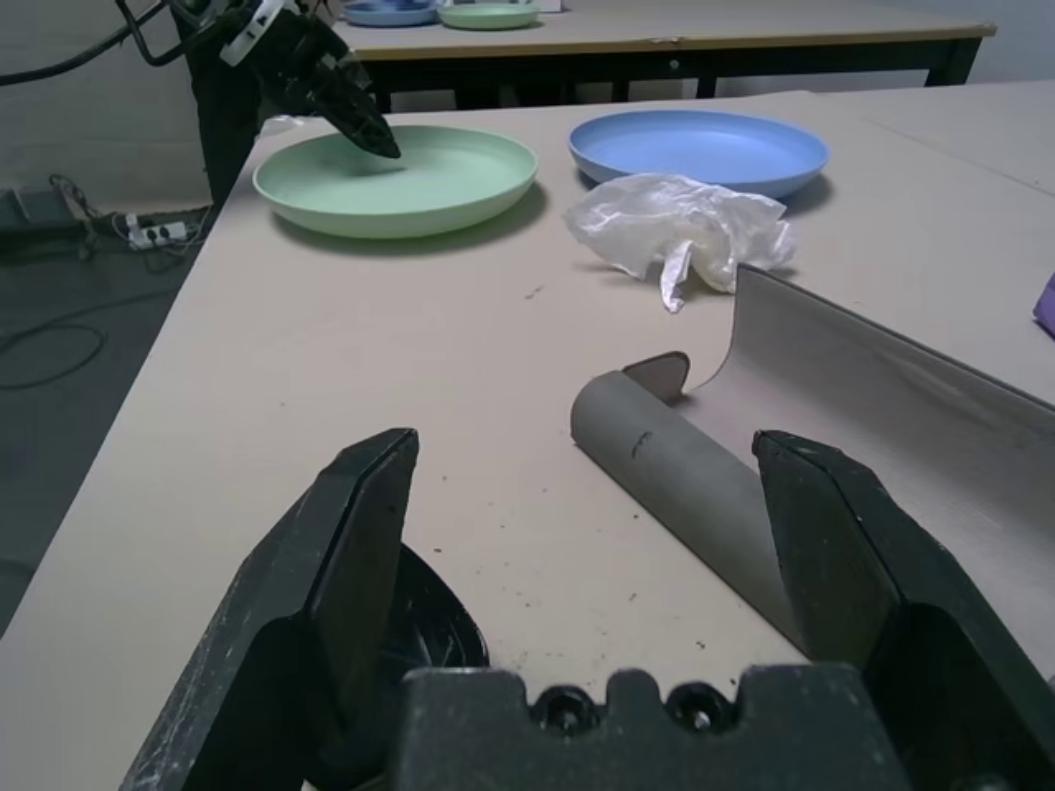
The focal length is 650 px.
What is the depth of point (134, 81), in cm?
201.6
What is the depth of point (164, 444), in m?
0.24
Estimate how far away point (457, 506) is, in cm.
21.4
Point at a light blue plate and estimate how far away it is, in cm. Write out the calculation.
Location: (737, 152)
Endpoints: (571, 138), (824, 161)
Span in the image = √((824 − 571)² + (161 − 138)²) = 254 px
True span ≈ 18.3 cm
Distance from the camera = focal length × true span / span in the image = 650 × 18.3 / 254 = 46.8 cm
